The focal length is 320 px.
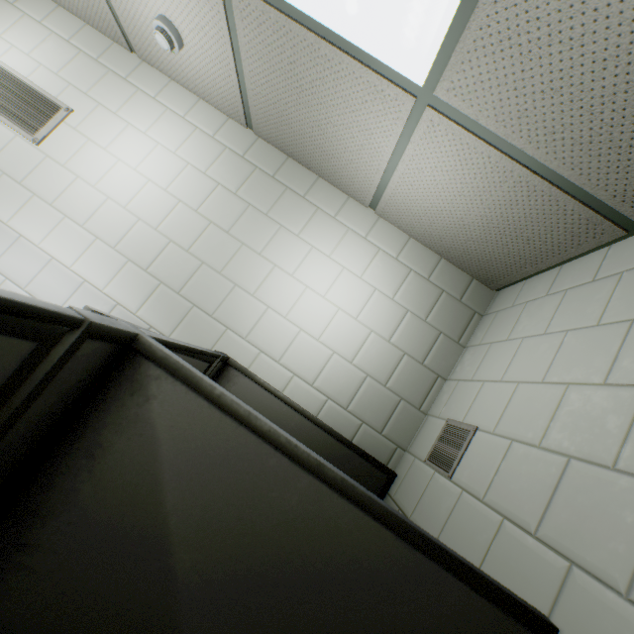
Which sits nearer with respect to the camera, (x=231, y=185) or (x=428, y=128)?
(x=428, y=128)

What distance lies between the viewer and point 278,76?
1.63m

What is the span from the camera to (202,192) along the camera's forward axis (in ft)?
6.86

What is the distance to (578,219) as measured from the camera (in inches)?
52.3

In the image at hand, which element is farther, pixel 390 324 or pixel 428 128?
pixel 390 324

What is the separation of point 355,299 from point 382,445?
2.95ft

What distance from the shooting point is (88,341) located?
0.60 metres

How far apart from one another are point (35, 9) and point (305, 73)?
7.61 ft

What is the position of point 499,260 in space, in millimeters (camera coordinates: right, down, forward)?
(1048, -327, 1818)

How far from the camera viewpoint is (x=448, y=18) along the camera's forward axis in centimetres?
101

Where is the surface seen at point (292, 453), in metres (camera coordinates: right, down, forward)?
(-0.06, 0.31, 0.72)

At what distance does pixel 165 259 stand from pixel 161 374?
1.48m

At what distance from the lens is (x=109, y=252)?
1978 mm

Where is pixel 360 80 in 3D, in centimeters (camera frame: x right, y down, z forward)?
(19, -103, 138)

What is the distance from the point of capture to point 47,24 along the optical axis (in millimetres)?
2236

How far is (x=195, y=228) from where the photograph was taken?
6.71 ft

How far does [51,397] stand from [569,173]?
1.72m

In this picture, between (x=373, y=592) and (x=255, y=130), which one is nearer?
(x=373, y=592)

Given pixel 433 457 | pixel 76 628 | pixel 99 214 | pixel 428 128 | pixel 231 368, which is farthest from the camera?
pixel 99 214

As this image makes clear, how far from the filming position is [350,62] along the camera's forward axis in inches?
52.6

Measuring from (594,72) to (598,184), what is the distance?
406mm

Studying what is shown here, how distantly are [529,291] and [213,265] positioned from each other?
185 cm

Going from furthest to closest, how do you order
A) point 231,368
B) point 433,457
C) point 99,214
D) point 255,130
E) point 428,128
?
1. point 255,130
2. point 99,214
3. point 231,368
4. point 433,457
5. point 428,128
